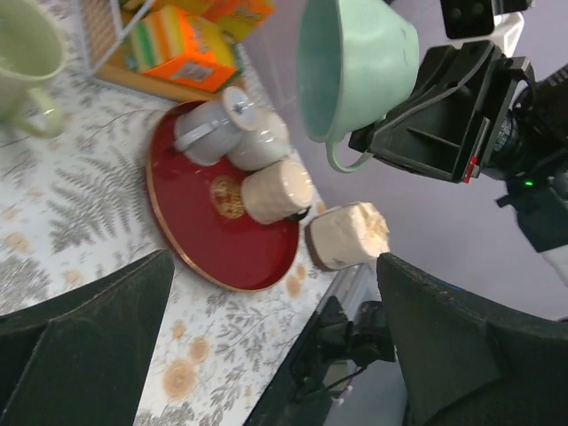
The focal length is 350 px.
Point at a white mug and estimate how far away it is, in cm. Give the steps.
Position in the image: (209, 130)
Opposite edges: (183, 152), (247, 96)
Size in pixels = sqrt((247 - 183)**2 + (152 - 96)**2) = 85 px
Actual size ~ 12.1 cm
Depth = focal length * actual size / size in pixels = 350 * 12.1 / 85 = 49.8 cm
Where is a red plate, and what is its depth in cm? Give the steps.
Position in the image: (243, 255)
Opposite edges: (154, 134), (274, 284)
Size in pixels = sqrt((274 - 154)**2 + (284 - 134)**2) = 192 px
Actual size ~ 27.4 cm
Depth = focal length * actual size / size in pixels = 350 * 27.4 / 192 = 49.9 cm
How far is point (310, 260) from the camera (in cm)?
66.9
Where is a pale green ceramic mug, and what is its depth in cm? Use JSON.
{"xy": [358, 48], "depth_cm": 18.4}
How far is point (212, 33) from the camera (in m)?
0.51
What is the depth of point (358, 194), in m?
0.78
